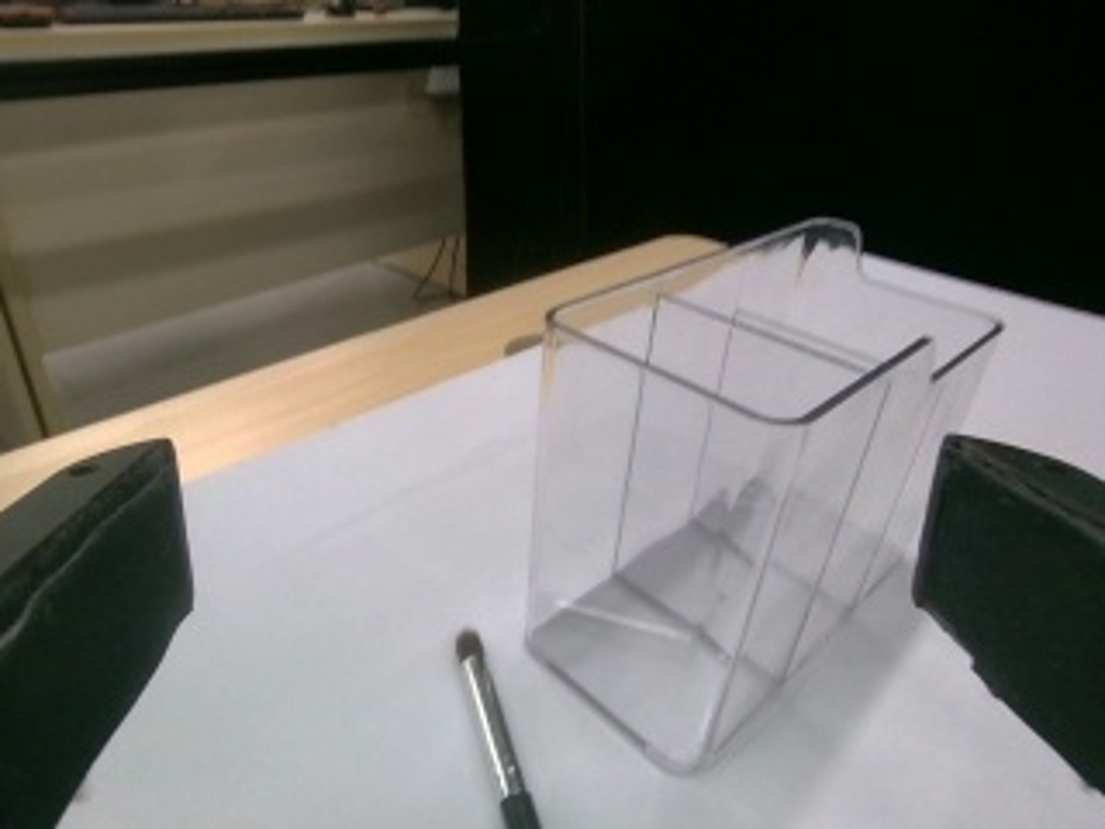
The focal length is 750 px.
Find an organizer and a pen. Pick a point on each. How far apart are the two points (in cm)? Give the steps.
Organizer: at (757, 381), depth: about 19.9 cm
Pen: at (467, 654), depth: about 20.6 cm
Difference across the image: about 10.7 cm
Depth difference = 20.6 - 19.9 = 0.7 cm
Distance = sqrt(difference across the image^2 + depth difference^2) = sqrt(10.7^2 + 0.7^2) = 10.7 cm
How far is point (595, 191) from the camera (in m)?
1.407
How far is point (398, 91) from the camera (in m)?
1.638
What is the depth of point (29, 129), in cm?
118.0
